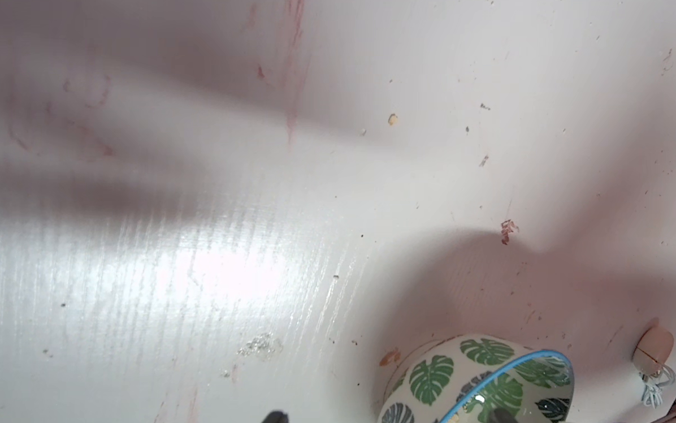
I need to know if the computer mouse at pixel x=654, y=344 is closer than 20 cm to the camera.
Nope
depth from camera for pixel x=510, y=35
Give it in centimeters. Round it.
16 cm
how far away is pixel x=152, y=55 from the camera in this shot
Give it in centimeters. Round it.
11 cm
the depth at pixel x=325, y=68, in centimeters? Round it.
13 cm
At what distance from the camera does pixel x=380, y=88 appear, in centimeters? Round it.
14 cm
